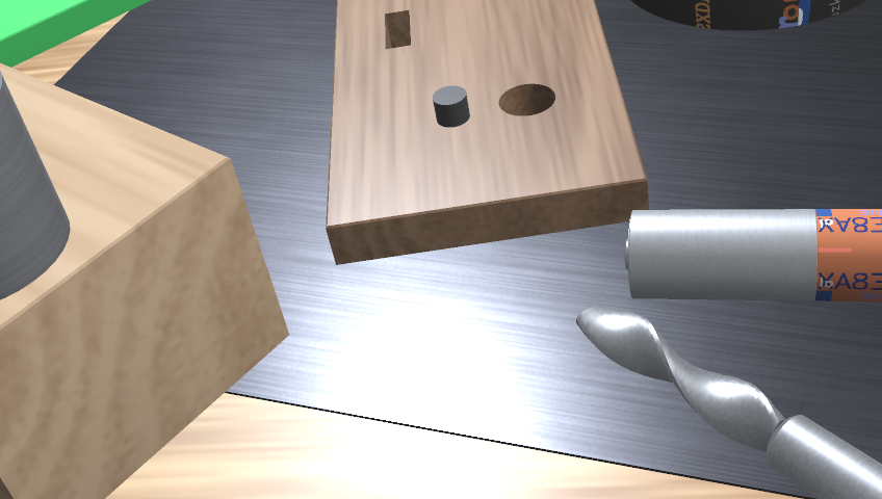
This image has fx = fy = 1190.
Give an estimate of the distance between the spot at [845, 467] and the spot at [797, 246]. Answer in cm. 5.6 cm
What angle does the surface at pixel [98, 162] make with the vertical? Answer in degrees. 90°
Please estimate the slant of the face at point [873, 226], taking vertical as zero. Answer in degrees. 80°
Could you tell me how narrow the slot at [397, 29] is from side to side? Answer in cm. 0.8 cm
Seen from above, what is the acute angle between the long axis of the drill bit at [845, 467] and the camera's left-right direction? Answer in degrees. 50°
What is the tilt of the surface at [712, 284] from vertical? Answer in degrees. 1°
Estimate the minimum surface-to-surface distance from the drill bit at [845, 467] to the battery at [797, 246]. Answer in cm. 0.5 cm
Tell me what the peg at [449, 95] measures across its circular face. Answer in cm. 0.9 cm
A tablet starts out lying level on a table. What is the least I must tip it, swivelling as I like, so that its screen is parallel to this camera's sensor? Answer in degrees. 50°
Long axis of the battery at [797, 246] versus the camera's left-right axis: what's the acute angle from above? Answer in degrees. 11°
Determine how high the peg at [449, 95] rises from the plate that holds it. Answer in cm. 0.7 cm
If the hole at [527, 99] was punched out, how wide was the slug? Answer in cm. 1.6 cm
